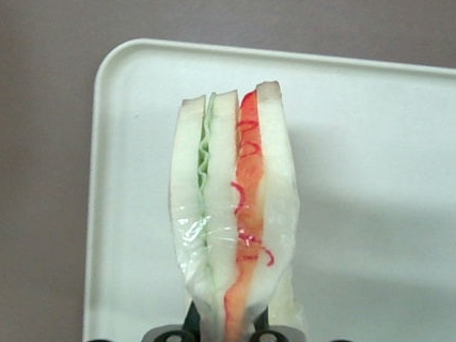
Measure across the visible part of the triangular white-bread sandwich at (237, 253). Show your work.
True size: about 3.8 cm
Edges: (179, 262), (294, 246)
Apparent size = sqrt((294 - 179)^2 + (262 - 246)^2) = 116 px
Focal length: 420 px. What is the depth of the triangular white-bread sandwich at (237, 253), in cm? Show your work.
Distance = focal length * true size / apparent size = 420 * 3.8 / 116 = 13.8 cm
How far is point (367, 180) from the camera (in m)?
0.280
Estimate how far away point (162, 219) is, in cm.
30.0
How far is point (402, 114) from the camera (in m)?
0.272
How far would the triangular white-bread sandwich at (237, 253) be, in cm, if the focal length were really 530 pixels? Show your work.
Distance = focal length * true size / apparent size = 530 * 3.8 / 116 = 17.4 cm
